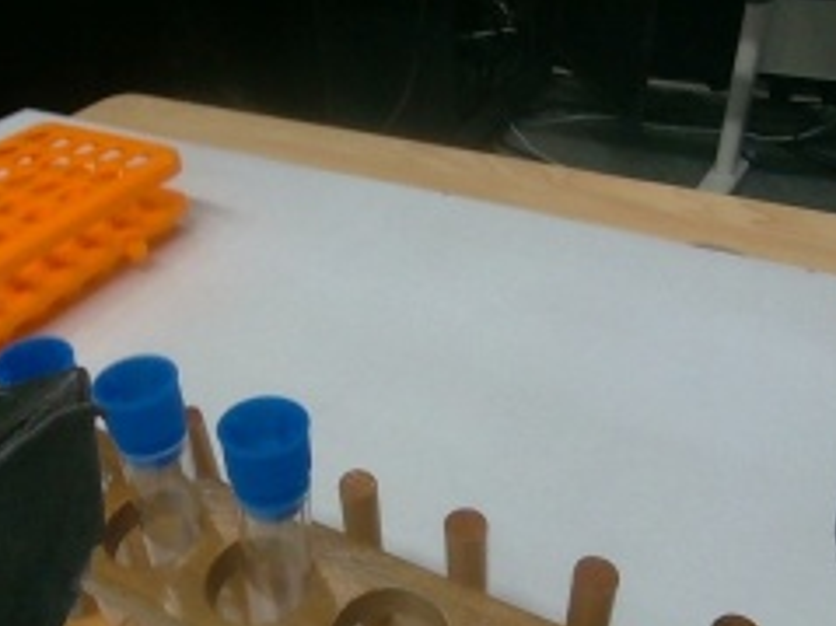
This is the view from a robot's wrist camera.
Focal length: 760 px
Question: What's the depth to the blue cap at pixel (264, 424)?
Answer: 13.8 cm.

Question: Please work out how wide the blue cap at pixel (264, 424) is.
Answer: 1.4 cm.

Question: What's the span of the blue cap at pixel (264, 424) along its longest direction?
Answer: 2.2 cm.

